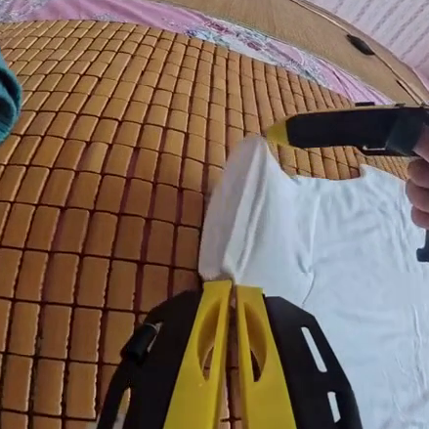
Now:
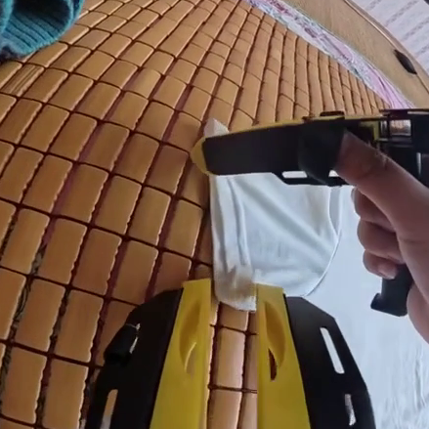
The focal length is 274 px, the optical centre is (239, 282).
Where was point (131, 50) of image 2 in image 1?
[77, 125]
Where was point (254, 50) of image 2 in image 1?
[196, 86]
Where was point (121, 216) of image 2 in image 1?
[97, 292]
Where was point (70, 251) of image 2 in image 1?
[62, 331]
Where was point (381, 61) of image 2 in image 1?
[334, 52]
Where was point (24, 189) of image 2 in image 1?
[14, 285]
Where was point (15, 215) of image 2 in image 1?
[12, 308]
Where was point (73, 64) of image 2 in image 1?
[28, 155]
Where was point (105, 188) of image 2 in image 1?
[79, 269]
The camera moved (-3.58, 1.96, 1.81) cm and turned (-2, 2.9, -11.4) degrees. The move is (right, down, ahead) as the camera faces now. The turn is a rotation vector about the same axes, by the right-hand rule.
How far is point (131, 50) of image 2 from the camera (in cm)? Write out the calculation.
In image 1: (77, 125)
Lens distortion: too large to triangulate
Depth ≈ 17.7 cm
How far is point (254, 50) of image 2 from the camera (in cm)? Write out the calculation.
In image 1: (196, 86)
Lens distortion: too large to triangulate
Depth ≈ 26.5 cm
